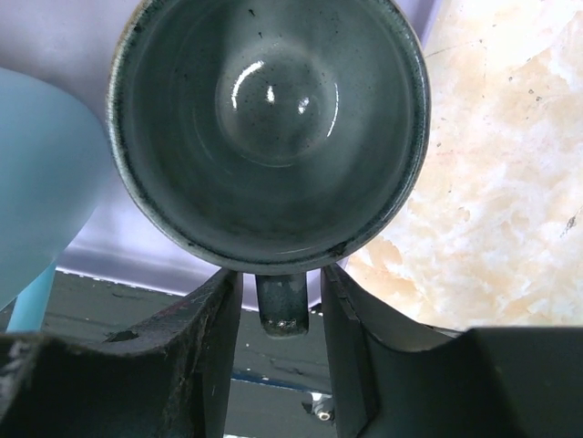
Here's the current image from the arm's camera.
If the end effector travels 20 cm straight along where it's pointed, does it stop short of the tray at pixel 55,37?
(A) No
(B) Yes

(A) No

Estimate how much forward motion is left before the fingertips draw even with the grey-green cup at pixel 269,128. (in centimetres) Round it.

3 cm.

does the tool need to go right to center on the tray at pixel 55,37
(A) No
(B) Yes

(A) No

